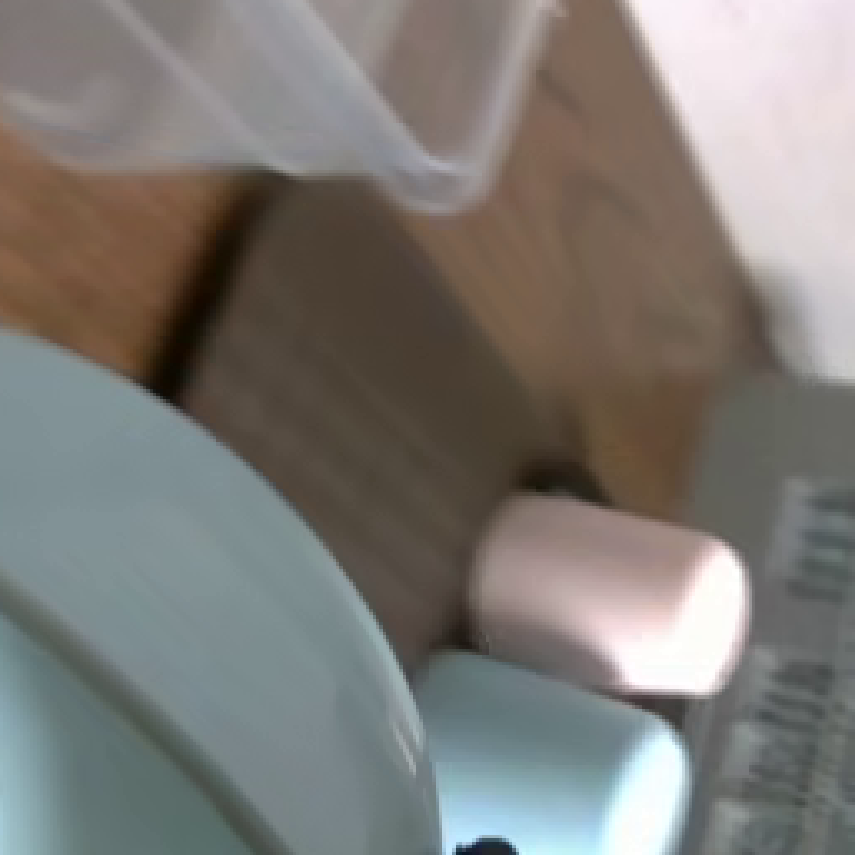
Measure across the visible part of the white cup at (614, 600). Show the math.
Physical size: about 10.5 cm
Opposite edges: (472, 566), (744, 632)
Size in pixels = sqrt((744 - 472)^2 + (632 - 566)^2) = 280 px
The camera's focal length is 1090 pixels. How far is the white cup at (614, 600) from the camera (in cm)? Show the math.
Distance = focal length * physical size / size in pixels = 1090 * 10.5 / 280 = 40.9 cm
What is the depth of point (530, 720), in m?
0.36
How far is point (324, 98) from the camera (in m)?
0.17
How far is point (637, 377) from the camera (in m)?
0.53
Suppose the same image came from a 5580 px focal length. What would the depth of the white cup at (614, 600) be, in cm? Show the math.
Distance = focal length * physical size / size in pixels = 5580 * 10.5 / 280 = 209.2 cm
